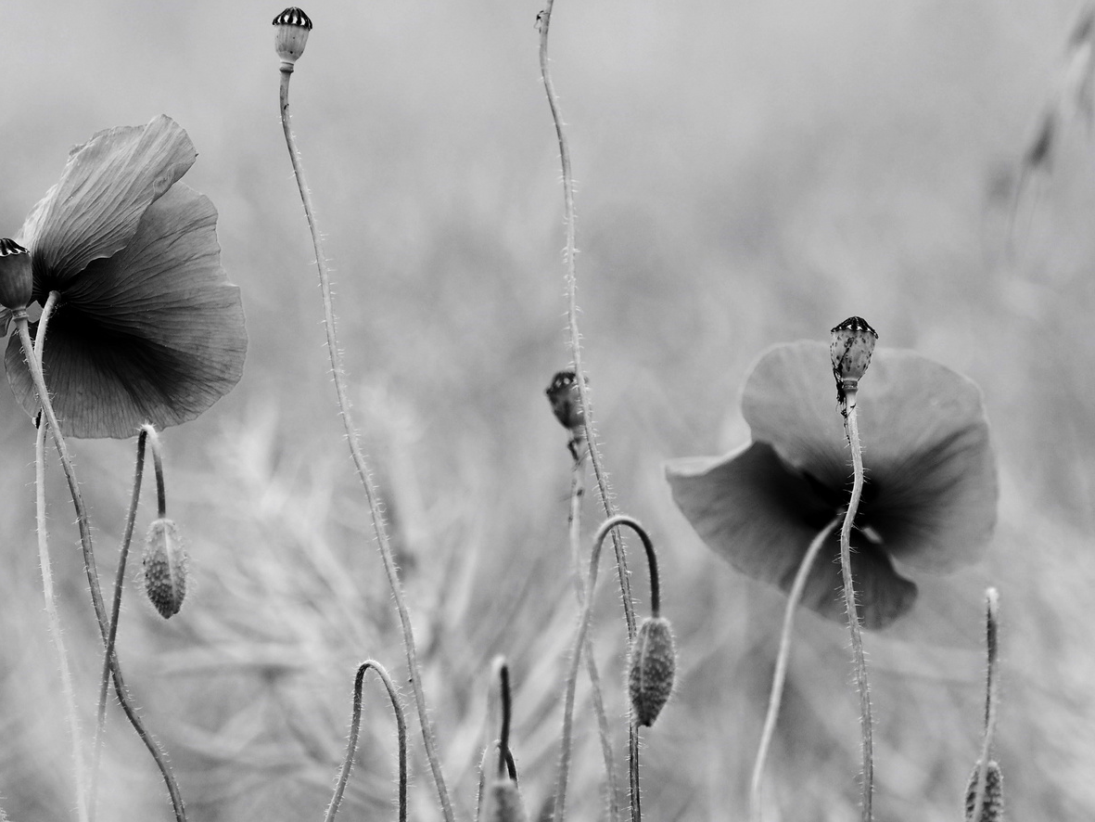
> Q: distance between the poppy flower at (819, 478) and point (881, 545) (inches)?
1.0 inches
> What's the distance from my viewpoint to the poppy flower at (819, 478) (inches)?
15.7 inches
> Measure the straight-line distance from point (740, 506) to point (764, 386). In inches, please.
1.4 inches
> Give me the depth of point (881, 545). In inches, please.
16.3 inches
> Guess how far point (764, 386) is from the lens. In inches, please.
15.0 inches
